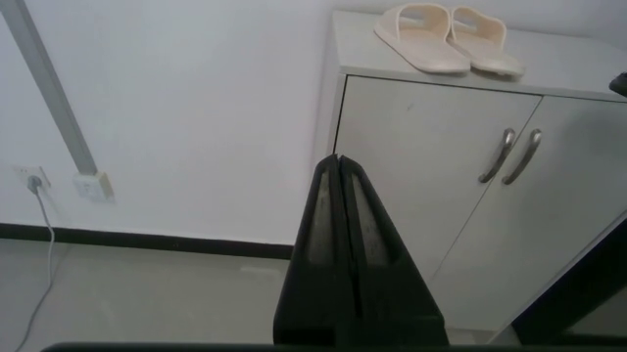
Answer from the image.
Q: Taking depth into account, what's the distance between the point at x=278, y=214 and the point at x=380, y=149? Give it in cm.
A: Estimated: 49.8 centimetres.
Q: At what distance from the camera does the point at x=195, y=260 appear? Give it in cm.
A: 91.3 centimetres, roughly.
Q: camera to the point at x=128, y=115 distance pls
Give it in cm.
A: It's about 66.4 centimetres away.
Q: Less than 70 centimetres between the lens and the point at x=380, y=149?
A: yes
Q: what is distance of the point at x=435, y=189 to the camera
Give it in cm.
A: Roughly 45.2 centimetres.
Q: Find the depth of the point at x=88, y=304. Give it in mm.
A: It's roughly 803 millimetres from the lens.
